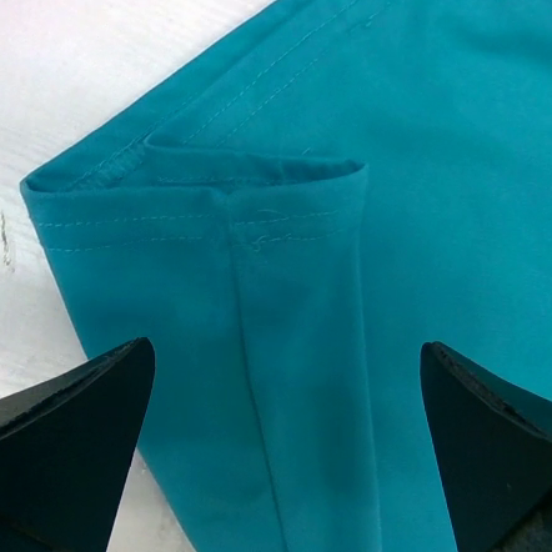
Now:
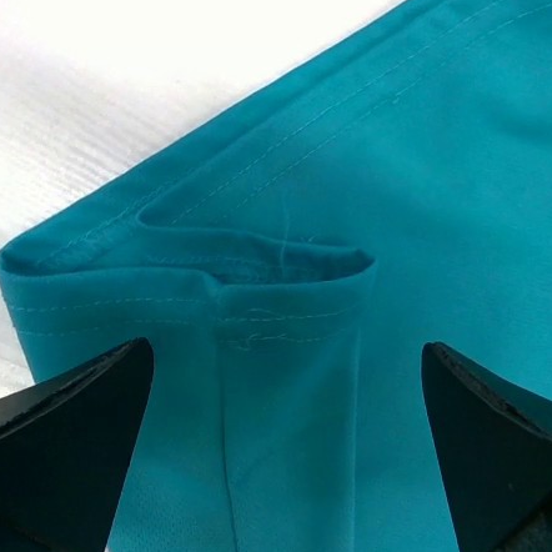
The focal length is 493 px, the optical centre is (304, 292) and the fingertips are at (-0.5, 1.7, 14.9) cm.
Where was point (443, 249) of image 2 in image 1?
[426, 156]
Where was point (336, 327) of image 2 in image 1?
[336, 226]
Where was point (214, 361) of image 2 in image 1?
[227, 270]
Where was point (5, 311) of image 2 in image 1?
[32, 235]
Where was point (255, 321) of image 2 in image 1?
[262, 223]
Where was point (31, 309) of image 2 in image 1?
[58, 224]
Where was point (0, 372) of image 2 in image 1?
[30, 301]
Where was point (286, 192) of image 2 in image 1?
[278, 114]
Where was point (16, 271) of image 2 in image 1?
[42, 191]
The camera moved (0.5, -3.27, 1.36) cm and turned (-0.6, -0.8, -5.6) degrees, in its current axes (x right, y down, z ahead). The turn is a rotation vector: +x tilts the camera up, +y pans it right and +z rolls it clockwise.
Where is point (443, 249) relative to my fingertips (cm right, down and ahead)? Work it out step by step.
Same point in image 1: (426, 156)
Lens distortion: small
With the camera's turn undone = (426, 156) rotated by (0.6, 0.8, 5.6) degrees = (447, 163)
Disparity in y = 163 − 249 = -86 px
Pixels from centre = 163 − 292 = -129 px
Depth = (focal length × move down − pixels from centre × move ahead) / disparity = (493 × (-3.27) − (-129) × 1.36) / (-86) = (-1612.11 − (-175.44)) / (-86) = -1436.67 / (-86) = 16.7 cm
Right of the camera = (x − centre x) × depth / focal length = (443 − 304) × 16.7 / 493 = 4.7 cm
Down from the camera = (y − centre y) × depth / focal length = (249 − 292) × 16.7 / 493 = -1.5 cm
Offset = (right, down, depth) − fingertips = (4.7, -1.5, 16.7) − (-0.5, 1.7, 14.9) = (5.2, -3.2, 1.8) cm
Is that point where the fingertips would close? no
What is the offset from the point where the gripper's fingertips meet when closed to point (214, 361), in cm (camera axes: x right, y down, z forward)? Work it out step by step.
Same point in image 1: (227, 270)
Lens distortion: small
With the camera's turn undone = (227, 270) rotated by (0.6, 0.8, 5.6) degrees = (237, 258)
Disparity in y = 258 − 361 = -103 px
Pixels from centre = 258 − 292 = -34 px
Depth = (focal length × move down − pixels from centre × move ahead) / disparity = (493 × (-3.27) − (-34) × 1.36) / (-103) = (-1612.11 − (-46.24)) / (-103) = -1565.87 / (-103) = 15.2 cm
Right of the camera = (x − centre x) × depth / focal length = (214 − 304) × 15.2 / 493 = -2.8 cm
Down from the camera = (y − centre y) × depth / focal length = (361 − 292) × 15.2 / 493 = 2.1 cm
Offset = (right, down, depth) − fingertips = (-2.8, 2.1, 15.2) − (-0.5, 1.7, 14.9) = (-2.3, 0.4, 0.3) cm
Is that point where the fingertips would close? maybe
